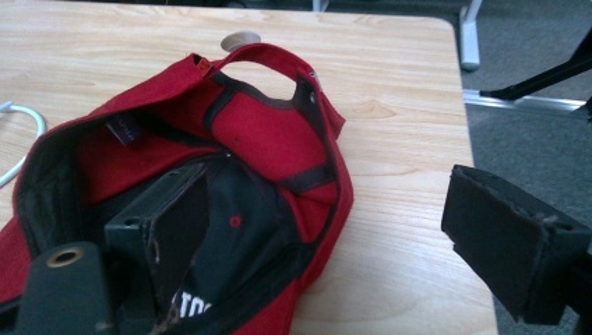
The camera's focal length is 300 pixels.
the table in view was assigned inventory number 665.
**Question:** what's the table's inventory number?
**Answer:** the table's inventory number is 665.

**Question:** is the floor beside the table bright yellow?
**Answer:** no, it's dark grey

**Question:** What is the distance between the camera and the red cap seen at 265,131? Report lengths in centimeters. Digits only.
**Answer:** 21.3

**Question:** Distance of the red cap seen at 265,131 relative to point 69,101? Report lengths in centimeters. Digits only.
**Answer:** 25.2

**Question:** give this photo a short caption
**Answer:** robot gripper over a tabletop

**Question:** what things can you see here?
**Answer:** there's an upturned red and black cap, a light wood table, a white cable, black gripper fingers, and a grey floor with some metal legs.

